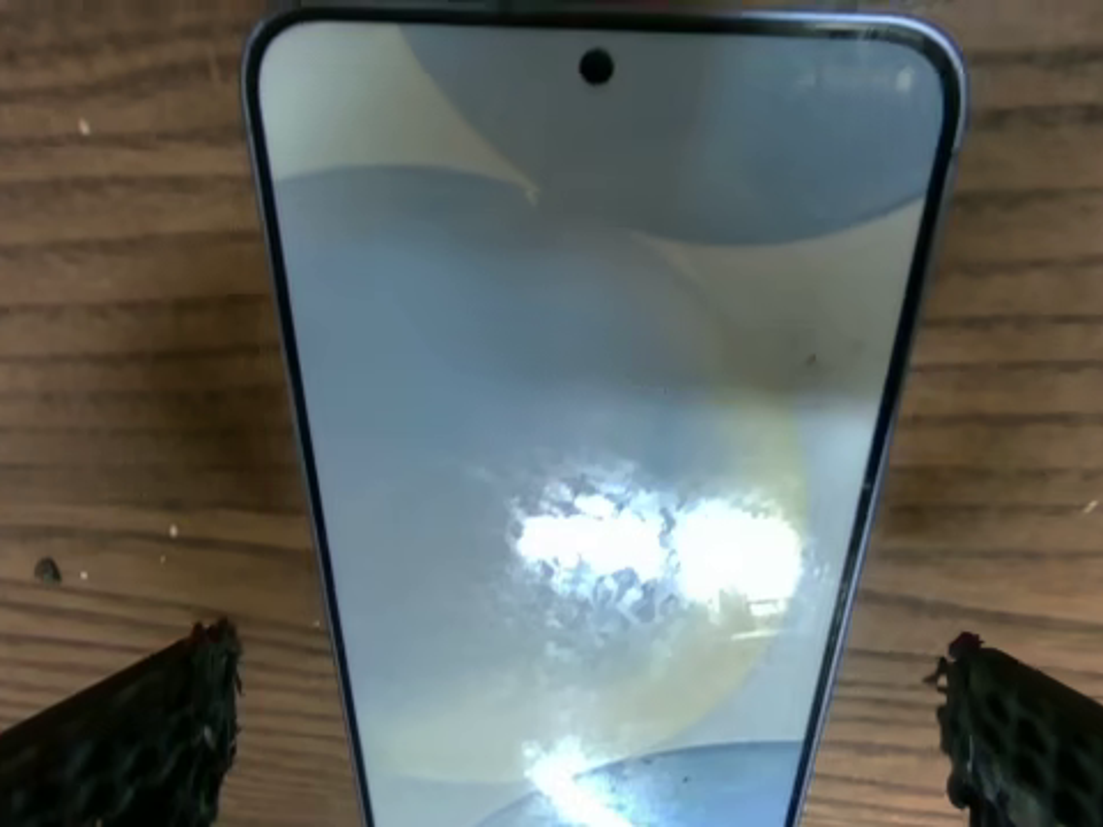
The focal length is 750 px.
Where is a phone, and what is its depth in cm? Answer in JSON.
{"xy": [600, 414], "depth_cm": 9.3}
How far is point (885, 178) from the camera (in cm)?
7.9
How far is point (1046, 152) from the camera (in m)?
0.09
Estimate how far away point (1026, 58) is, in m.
0.08
